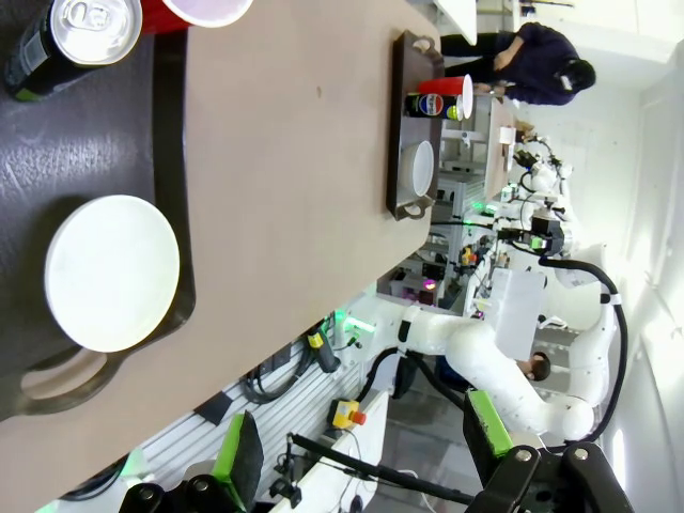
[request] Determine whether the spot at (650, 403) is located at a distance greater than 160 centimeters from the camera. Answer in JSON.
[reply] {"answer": true}
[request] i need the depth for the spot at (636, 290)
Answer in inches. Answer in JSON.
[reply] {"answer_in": 163.8}
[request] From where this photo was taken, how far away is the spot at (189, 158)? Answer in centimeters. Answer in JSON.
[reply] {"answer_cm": 37.9}
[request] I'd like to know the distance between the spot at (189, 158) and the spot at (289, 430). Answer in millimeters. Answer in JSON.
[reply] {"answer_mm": 982}
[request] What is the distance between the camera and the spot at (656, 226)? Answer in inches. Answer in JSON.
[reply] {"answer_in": 149.0}
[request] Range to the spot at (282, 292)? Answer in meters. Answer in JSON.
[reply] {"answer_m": 0.636}
